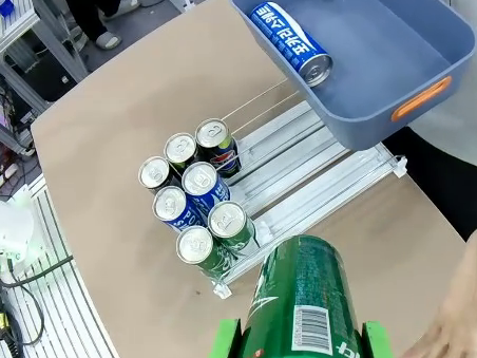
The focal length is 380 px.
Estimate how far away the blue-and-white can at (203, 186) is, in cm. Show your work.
Physical size ≈ 4.8 cm
Endpoints: (190, 197), (218, 176)
Size in the image = √((218 - 190)² + (197 - 176)²) = 35 px
Distance = focal length · physical size / size in the image = 380 · 4.8 / 35 = 52.1 cm
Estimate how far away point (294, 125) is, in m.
0.68
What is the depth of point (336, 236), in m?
0.62
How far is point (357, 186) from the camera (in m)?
0.63
